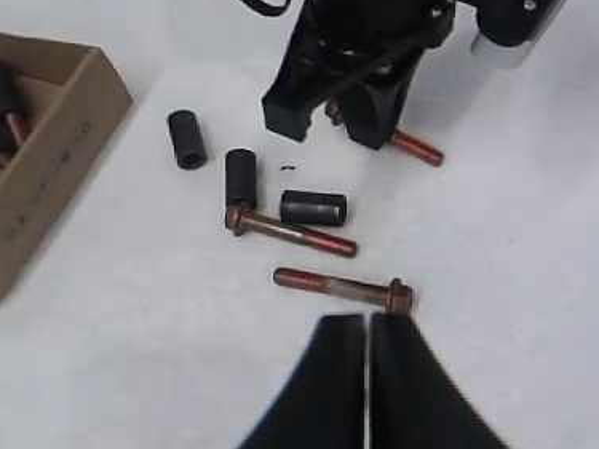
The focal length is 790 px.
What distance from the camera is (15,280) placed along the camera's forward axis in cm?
45.2

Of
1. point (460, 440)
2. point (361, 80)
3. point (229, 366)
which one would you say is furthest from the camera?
point (229, 366)

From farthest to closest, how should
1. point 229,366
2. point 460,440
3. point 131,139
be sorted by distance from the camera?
point 131,139 > point 229,366 > point 460,440

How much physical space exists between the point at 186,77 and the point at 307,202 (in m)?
0.140

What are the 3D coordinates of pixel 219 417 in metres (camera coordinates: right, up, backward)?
(-0.037, -0.092, -0.390)

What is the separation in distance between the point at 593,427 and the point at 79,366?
0.251 metres

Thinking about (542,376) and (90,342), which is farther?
(90,342)

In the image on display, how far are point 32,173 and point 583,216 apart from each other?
11.54 inches

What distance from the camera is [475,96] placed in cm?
44.9

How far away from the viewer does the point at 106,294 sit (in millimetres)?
436

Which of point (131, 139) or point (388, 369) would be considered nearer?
point (388, 369)

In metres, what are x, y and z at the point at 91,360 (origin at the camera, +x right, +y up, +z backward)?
(-0.105, -0.068, -0.419)

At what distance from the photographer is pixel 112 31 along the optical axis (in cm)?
53.6

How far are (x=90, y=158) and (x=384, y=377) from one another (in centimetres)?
40.7

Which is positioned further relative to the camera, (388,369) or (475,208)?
(475,208)

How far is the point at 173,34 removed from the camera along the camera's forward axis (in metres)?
0.523

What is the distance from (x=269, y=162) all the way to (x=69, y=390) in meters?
0.158

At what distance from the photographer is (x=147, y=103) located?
497 millimetres

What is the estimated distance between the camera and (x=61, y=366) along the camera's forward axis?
1.381 feet

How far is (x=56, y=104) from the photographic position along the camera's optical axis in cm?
44.1

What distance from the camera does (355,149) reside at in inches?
17.67

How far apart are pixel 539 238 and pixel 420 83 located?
0.122 metres

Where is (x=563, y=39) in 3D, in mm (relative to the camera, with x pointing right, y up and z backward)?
(158, 111, -456)
